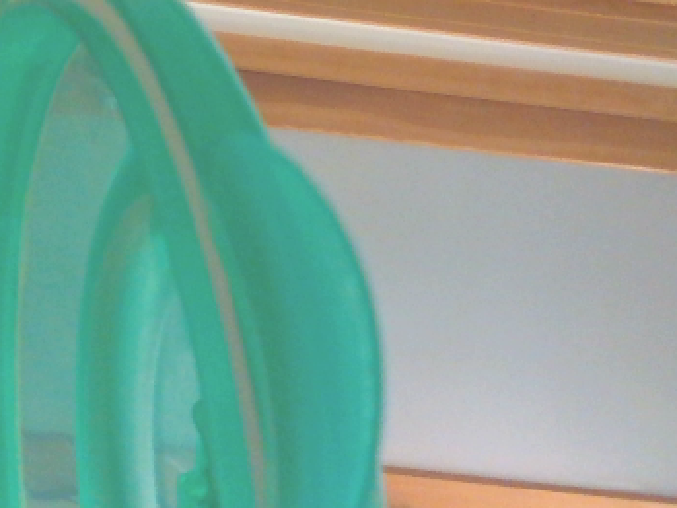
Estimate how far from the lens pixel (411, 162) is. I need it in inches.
99.7 in

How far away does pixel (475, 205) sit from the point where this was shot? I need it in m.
2.559 m

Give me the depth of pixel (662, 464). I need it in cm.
265.5 cm

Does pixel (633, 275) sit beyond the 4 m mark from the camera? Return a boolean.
false

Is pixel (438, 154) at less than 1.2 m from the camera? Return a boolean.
false

